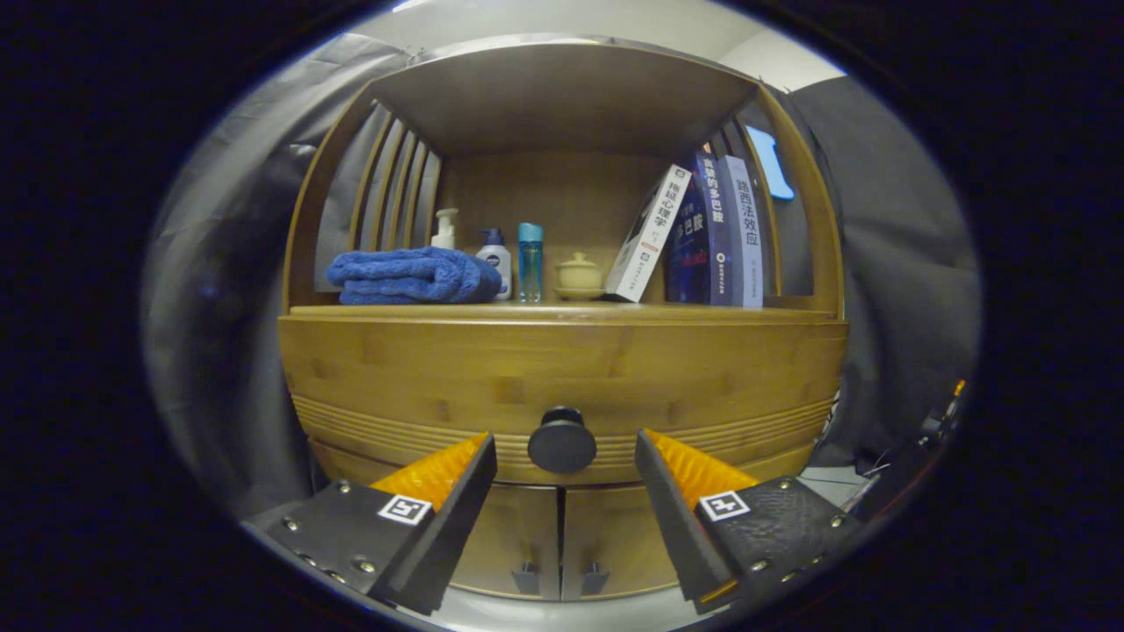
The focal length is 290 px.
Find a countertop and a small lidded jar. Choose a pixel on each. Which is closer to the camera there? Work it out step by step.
Countertop: pixel (562, 312), depth ~ 18.0 cm
Small lidded jar: pixel (580, 275), depth ~ 43.0 cm
Depths: 18.0 < 43.0
Closer: countertop
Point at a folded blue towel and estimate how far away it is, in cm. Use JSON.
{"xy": [408, 276], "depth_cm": 23.7}
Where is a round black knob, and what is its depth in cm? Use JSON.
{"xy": [562, 441], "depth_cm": 14.7}
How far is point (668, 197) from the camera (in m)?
0.352
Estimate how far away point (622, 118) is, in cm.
36.2
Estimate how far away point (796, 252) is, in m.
0.585
